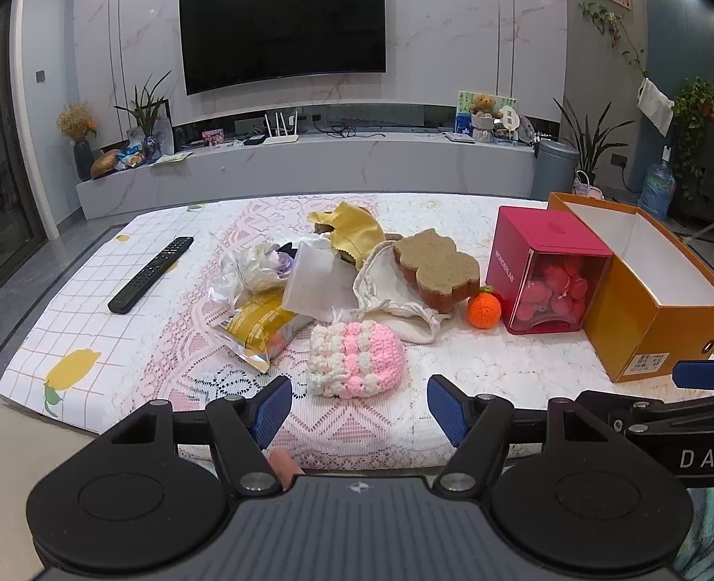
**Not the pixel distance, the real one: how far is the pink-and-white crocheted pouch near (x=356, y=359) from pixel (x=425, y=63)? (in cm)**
189.8 cm

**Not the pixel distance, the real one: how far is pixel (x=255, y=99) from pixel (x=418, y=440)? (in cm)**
202.5 cm

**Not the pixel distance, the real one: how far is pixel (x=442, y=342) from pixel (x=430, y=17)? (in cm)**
192.1 cm

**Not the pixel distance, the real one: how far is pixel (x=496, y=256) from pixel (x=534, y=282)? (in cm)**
8.3 cm

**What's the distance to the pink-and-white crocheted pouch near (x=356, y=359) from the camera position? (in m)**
0.313 m

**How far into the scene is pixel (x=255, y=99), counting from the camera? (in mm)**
1729 mm

